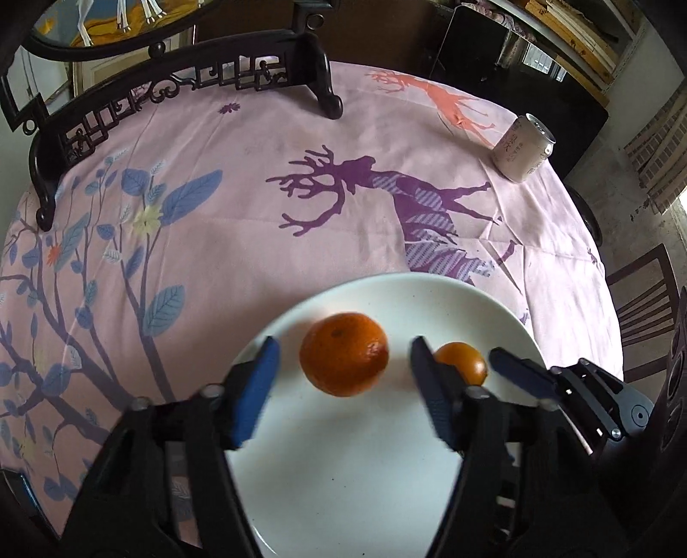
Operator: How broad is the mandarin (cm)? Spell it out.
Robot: Five centimetres.
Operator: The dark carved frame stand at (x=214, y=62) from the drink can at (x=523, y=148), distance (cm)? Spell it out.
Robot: Thirty-eight centimetres.
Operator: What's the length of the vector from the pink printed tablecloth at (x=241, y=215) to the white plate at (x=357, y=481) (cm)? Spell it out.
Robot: Twenty-one centimetres.
